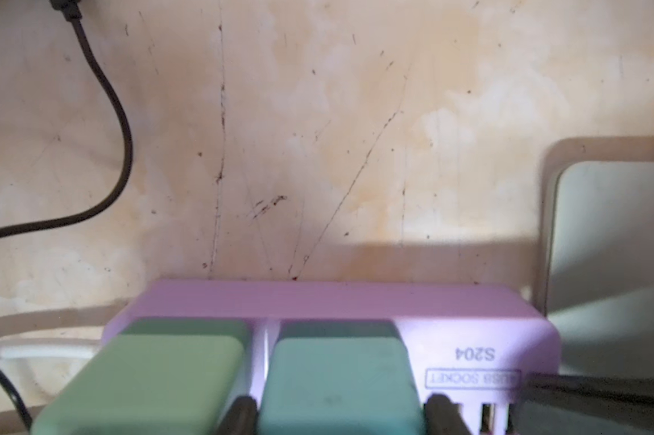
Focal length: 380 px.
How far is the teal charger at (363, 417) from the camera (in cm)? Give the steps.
Actual span ≈ 3.7 cm
Edge pixels: (259, 417), (423, 417)
Apparent span = 423 - 259 = 164 px
Depth = focal length * actual span / apparent span = 380 * 3.7 / 164 = 8.6 cm
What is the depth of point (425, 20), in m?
0.148
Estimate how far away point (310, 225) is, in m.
0.159
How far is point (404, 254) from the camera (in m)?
0.161
